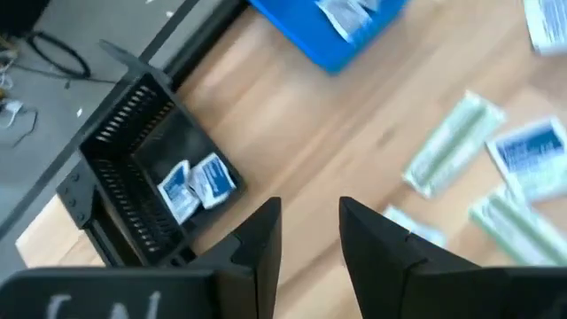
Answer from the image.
| lateral correction for the blue-printed packet @ 528,153 | right |
| tool-frame move to the blue bin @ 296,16 | 0.1 centimetres to the left, 9.5 centimetres up, 21.9 centimetres forward |
| gripper advance needed to reach the blue-printed packet @ 528,153 | 10.8 centimetres |
| the small packet @ 180,198 lateral offset from jaws | 11.7 centimetres to the left |
| TCP to the small packet @ 180,198 along tool axis | 16.1 centimetres |
